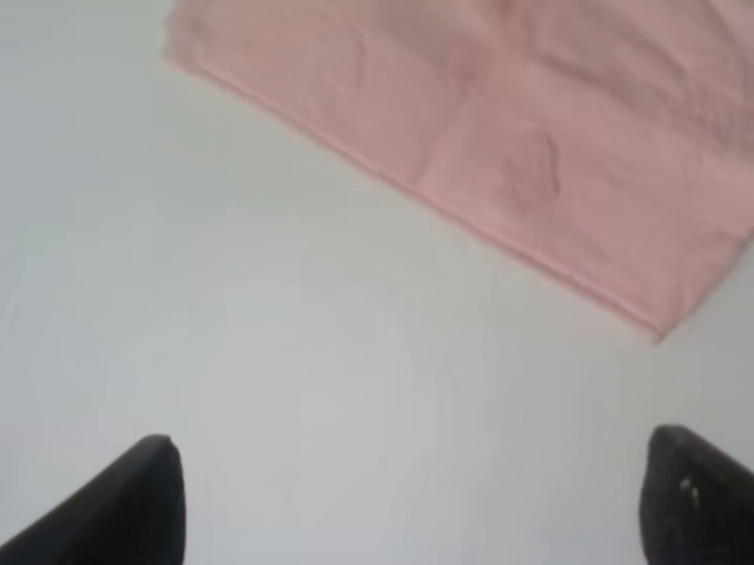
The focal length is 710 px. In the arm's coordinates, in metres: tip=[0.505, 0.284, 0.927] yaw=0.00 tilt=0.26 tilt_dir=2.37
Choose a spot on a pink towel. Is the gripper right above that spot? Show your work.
Pink towel: at (580, 130)
Spot straight below the gripper: (465, 275)
Offset right in the picture ≈ 0.040 m
Offset up in the picture ≈ 0.053 m
Picture right, in the arm's axes = (cos(yaw), sin(yaw)) = (cos(0.00), sin(0.00)) = (1.000, 0.000)
Picture up, in the arm's axes = (-sin(yaw), cos(yaw)) = (0.000, 1.000)
Move = offset right * picture right + offset up * picture up = 0.040 * (1.000, 0.000) + 0.053 * (0.000, 1.000) = (0.040, 0.053) m
Target = tip + move = (0.505, 0.284) + (0.040, 0.053) = (0.545, 0.337) m
Distance to move = sqrt(0.040^2 + 0.053^2) = 0.066 m
Lined up (within 0.02 m)? 0.066 >= 0.02, so no
